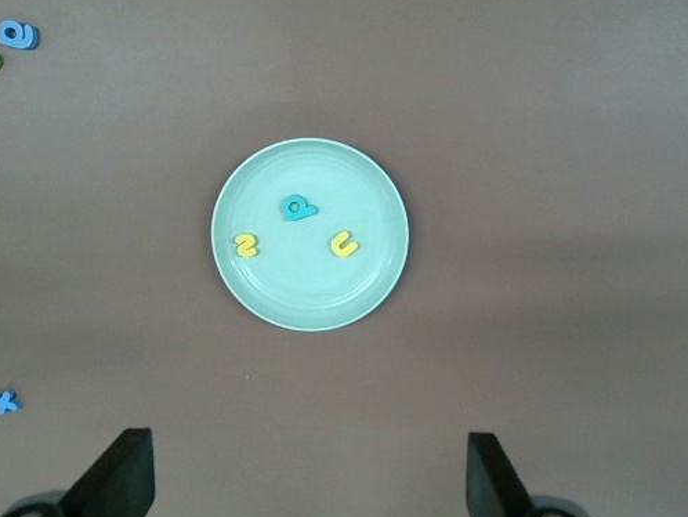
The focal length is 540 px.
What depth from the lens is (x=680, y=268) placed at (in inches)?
22.31

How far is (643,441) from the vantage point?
2.016ft

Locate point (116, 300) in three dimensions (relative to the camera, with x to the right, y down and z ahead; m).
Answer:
(-0.249, 0.046, 0.588)

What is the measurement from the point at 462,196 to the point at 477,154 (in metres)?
0.046

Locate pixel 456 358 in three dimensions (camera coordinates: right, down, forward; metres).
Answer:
(0.125, 0.111, 0.595)

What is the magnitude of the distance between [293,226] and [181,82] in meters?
0.182

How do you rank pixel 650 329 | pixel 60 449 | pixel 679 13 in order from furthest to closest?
pixel 60 449
pixel 650 329
pixel 679 13

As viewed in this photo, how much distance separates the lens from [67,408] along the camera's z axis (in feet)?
2.033

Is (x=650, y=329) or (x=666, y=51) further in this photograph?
(x=650, y=329)

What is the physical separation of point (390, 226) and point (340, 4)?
0.727 ft

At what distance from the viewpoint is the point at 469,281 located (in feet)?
1.884

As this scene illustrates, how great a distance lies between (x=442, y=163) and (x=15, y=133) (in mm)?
440

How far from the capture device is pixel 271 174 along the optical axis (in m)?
0.544

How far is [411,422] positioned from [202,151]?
37.7 centimetres

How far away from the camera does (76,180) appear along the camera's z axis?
21.94 inches

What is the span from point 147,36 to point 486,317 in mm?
454

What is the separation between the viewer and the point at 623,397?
60.2 cm

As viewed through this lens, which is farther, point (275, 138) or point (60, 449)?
point (60, 449)

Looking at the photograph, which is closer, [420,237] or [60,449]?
[420,237]

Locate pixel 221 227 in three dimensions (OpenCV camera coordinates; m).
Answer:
(-0.125, -0.032, 0.547)

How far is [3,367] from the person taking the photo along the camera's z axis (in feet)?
1.997

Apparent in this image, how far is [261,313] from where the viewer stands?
562 millimetres

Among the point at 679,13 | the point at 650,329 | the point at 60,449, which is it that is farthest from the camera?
the point at 60,449
